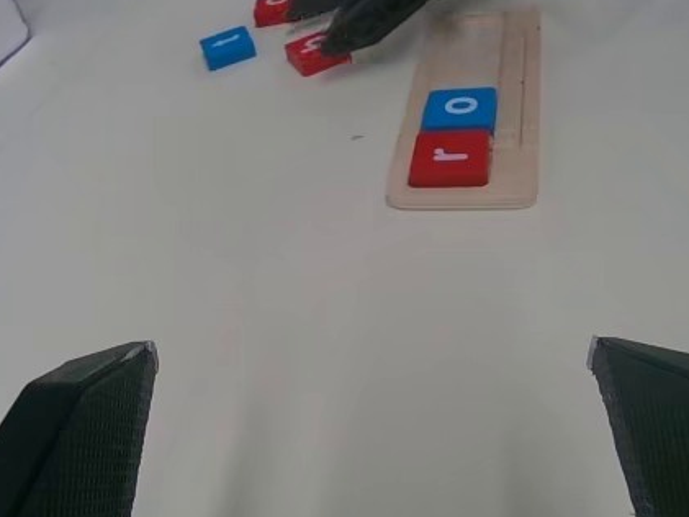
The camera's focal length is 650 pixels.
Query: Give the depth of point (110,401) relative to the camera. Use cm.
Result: 8.3 cm.
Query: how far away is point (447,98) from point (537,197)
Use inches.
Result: 3.2 in.
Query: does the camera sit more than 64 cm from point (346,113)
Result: No.
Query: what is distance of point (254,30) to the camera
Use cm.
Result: 47.6 cm.
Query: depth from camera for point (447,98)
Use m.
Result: 0.336 m.
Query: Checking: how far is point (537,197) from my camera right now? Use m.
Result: 0.286 m.
